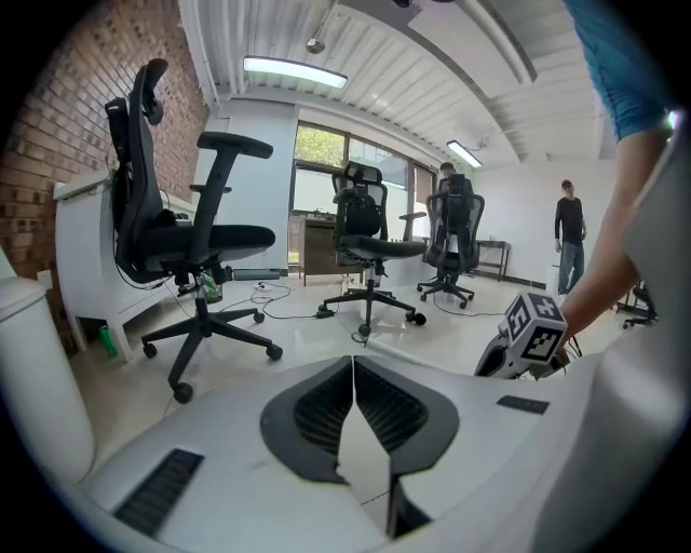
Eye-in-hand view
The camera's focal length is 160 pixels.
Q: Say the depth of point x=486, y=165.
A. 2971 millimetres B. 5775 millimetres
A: A. 2971 millimetres
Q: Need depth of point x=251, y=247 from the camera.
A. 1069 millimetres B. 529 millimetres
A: B. 529 millimetres
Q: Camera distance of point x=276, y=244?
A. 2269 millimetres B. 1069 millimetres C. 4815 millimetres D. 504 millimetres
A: A. 2269 millimetres
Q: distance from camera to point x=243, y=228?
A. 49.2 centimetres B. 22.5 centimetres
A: A. 49.2 centimetres
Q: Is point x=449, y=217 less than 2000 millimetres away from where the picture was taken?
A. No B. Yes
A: B. Yes
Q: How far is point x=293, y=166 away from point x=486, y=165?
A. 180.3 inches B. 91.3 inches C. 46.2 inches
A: A. 180.3 inches
